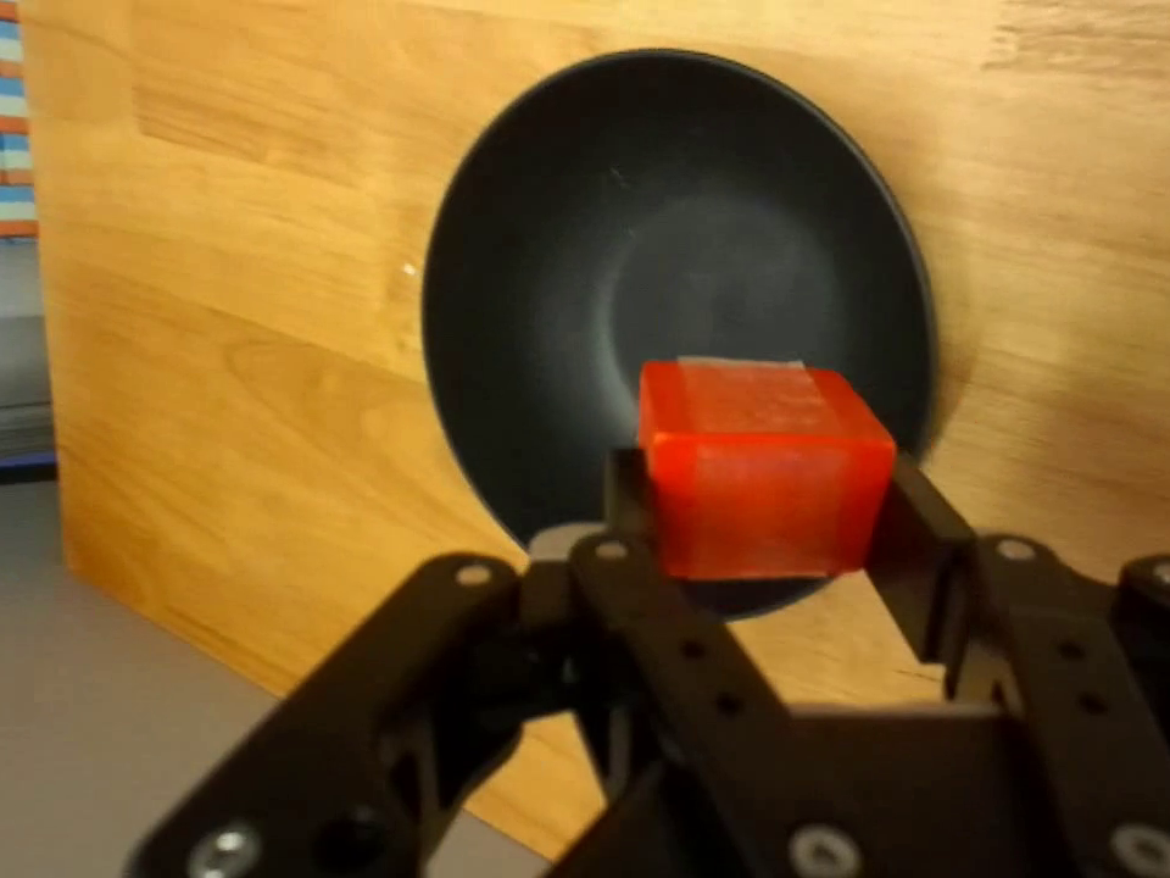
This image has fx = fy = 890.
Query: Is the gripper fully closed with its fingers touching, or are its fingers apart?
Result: Fingers apart, closed around an object
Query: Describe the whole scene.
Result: A dark gripper holds a red block with strips of tape on it above a round black bowl. The bowl sits on a light wooden surface with visible grain. At the left edge there is a striped item in orange, blue and white, with a grey area below it.
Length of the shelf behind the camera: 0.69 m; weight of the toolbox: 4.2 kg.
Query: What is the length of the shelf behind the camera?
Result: 0.69 m
Query: How broad is the red block located at <769, 493> in mm? A rough figure will do. Don't use digits.
Result: forty-two millimetres
Query: Report the depth value at the red block located at <769, 493>. Give it in mm. A rough figure will do. Don't use digits.
Result: one hundred fifty-three millimetres
Query: How far away does the bowl located at <702, 268> sit from the point where this was shot in mm? A rough figure will do. Don't use digits.
Result: three hundred nine millimetres
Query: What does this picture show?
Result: A gripper holding a red block over a black bowl on a wooden surface.
